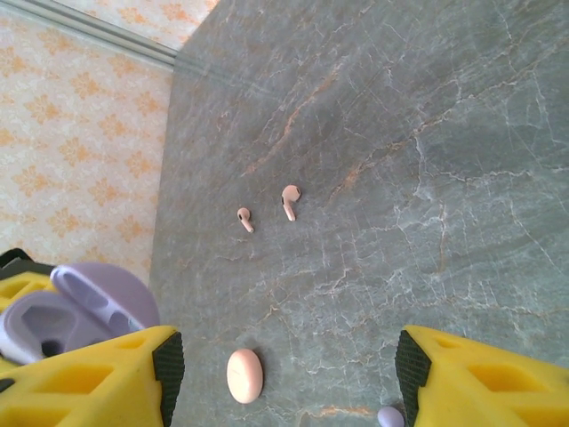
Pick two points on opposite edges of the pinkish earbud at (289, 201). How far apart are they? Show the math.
True span ≈ 2.7 cm
Edges: (287, 213), (293, 185)
Apparent span = sqrt((293 - 287)^2 + (213 - 185)^2) = 29 px
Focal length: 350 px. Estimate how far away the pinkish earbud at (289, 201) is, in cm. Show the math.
Distance = focal length * true span / apparent span = 350 * 2.7 / 29 = 32.6 cm
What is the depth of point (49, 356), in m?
0.118
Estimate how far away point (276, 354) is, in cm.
32.4
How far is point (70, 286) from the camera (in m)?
0.126
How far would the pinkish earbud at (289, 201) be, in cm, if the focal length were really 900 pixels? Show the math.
Distance = focal length * true span / apparent span = 900 * 2.7 / 29 = 83.8 cm
